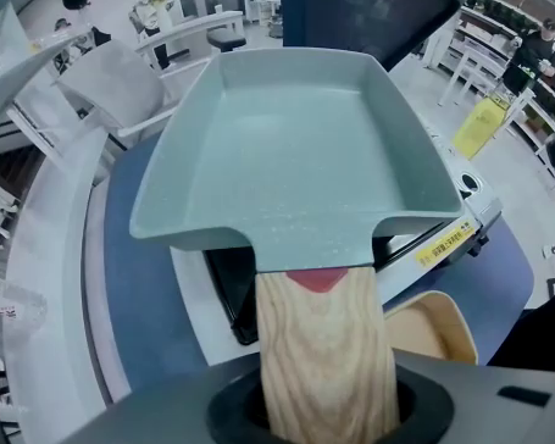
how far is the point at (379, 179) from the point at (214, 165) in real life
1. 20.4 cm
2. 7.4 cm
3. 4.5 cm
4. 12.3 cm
4

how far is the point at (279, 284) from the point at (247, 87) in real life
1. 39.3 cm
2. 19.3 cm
2

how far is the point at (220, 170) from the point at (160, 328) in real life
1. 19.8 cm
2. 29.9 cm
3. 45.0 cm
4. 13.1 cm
1

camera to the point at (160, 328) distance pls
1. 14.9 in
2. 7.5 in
2

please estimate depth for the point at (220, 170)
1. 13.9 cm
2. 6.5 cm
1

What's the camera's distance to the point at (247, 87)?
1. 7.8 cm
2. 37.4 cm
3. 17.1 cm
3

